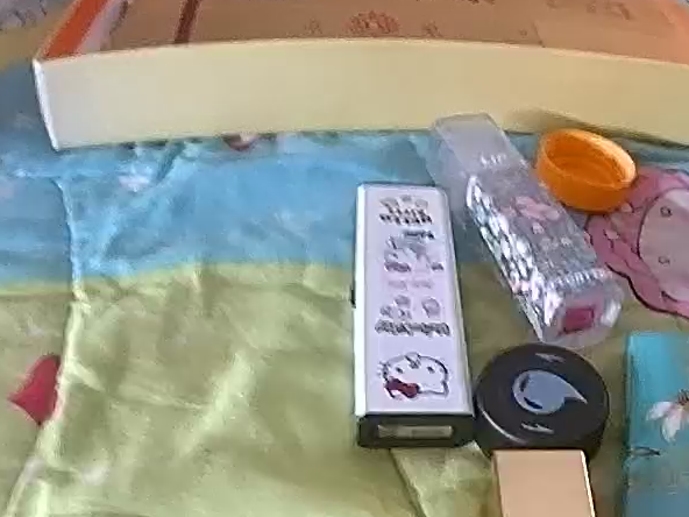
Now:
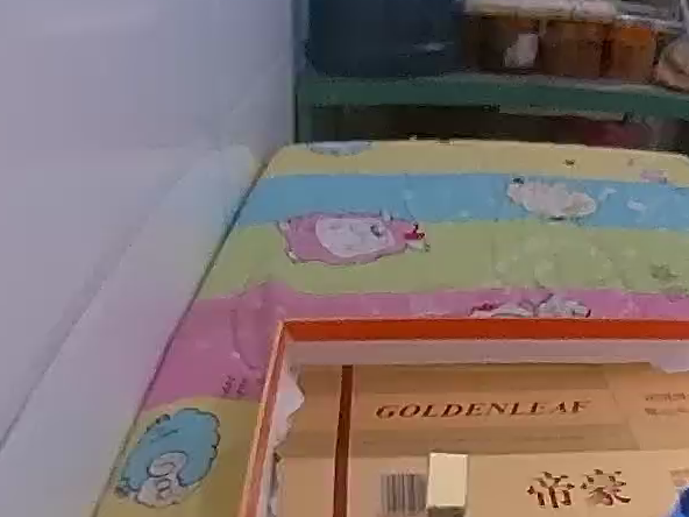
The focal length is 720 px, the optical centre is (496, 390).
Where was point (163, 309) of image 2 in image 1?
out of view
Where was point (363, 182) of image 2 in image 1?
out of view
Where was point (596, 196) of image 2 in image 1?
out of view
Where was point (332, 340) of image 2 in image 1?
out of view
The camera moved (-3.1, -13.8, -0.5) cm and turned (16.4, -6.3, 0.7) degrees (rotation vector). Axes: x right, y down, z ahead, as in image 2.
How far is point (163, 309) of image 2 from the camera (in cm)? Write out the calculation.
In image 1: out of view, so can't triangulate
Depth: about 42.7 cm
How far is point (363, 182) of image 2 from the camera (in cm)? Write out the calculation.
In image 1: out of view, so can't triangulate
Depth: about 67.2 cm
